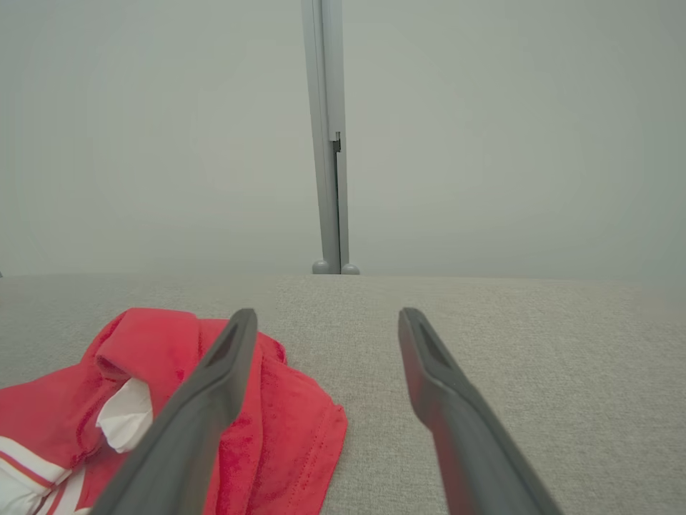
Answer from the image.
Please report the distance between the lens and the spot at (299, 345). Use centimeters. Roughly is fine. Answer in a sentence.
Looking through the camera, the spot at (299, 345) is about 31 centimeters away.
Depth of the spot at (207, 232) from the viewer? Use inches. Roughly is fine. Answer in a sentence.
The range from the camera to the spot at (207, 232) is 31 inches.
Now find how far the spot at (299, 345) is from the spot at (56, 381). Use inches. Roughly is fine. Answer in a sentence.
Going straight from the spot at (56, 381) to the spot at (299, 345) covers 8 inches.
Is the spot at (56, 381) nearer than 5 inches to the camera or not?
No.
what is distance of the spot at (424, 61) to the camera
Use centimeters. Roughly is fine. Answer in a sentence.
The spot at (424, 61) sits 60 centimeters from the camera.
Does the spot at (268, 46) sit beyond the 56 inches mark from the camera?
No.
